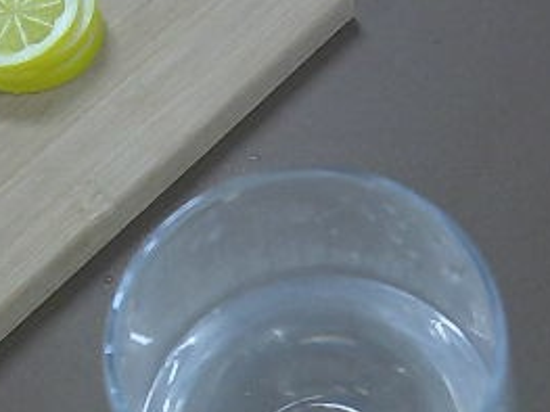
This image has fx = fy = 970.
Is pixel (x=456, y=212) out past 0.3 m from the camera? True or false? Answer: True
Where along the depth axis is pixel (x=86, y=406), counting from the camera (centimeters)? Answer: ~35.4 cm
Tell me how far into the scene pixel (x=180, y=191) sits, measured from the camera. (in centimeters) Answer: ~39.8 cm
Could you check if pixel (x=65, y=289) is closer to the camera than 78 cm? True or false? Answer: True
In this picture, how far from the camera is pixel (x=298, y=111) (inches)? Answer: ~16.3 in
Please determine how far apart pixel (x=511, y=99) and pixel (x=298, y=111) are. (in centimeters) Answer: ~8.8 cm
